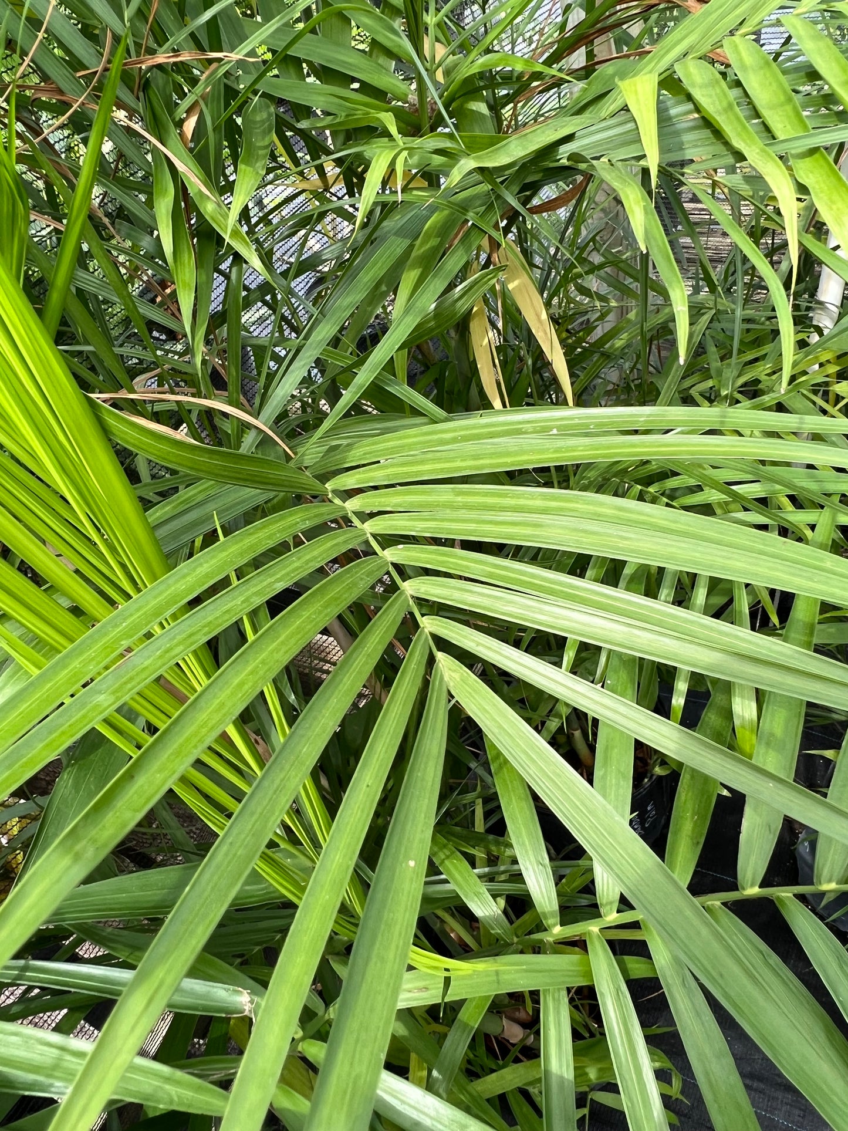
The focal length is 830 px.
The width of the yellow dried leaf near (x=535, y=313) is 1.1 inches.
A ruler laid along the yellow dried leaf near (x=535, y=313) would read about 7.9 inches.
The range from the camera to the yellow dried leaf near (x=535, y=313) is 38.3 inches.
